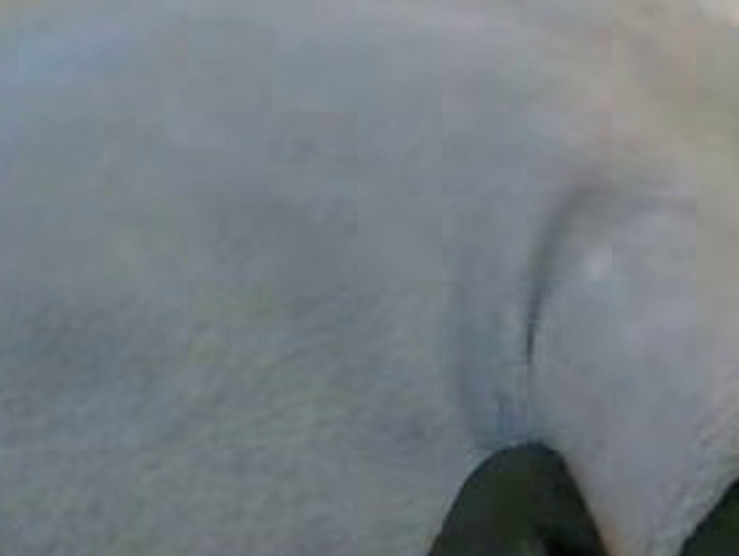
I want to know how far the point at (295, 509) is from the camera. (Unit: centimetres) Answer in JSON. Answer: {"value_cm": 9.9}
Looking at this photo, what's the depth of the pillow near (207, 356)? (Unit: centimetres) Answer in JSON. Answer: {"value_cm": 11.3}
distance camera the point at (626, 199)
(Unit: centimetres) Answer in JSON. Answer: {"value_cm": 11.1}
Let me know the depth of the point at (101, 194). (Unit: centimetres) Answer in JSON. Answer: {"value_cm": 12.5}
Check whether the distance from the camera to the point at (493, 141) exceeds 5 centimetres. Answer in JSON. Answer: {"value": true}
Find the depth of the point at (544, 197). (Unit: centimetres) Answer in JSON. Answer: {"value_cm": 11.4}
